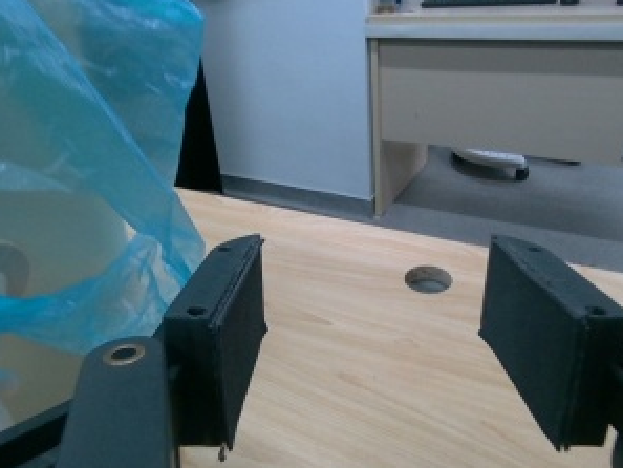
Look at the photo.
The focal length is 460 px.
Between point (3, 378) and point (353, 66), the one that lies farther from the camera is point (353, 66).
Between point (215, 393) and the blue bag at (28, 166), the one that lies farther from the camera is the blue bag at (28, 166).
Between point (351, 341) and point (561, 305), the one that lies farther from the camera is point (351, 341).
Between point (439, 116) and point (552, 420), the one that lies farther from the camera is point (439, 116).
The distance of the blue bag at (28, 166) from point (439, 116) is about 1.499 meters.
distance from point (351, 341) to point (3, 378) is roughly 0.296 meters
